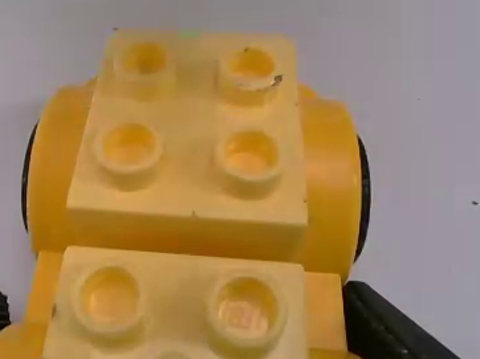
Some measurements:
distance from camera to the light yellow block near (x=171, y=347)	2.4 in
